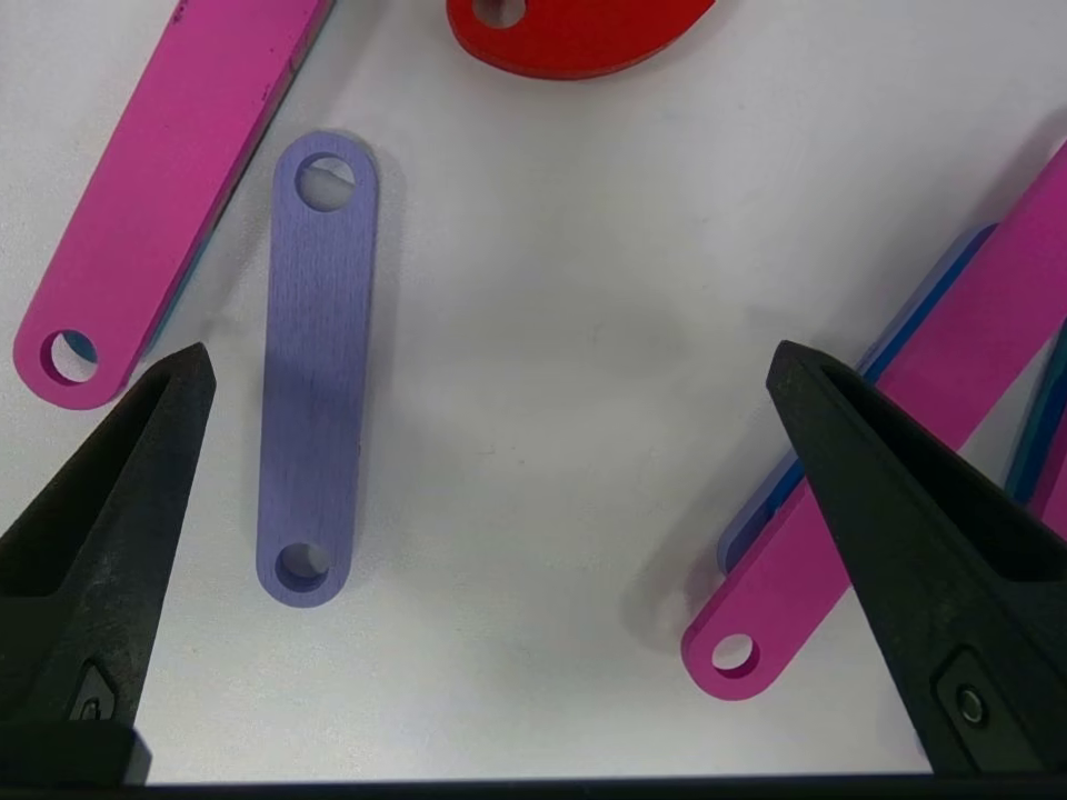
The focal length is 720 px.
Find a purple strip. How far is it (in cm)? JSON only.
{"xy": [319, 368], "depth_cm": 13.0}
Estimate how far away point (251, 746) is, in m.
0.149
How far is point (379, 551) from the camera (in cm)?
14.4
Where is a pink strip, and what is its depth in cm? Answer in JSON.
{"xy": [171, 189], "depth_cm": 12.0}
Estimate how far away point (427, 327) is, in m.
0.137
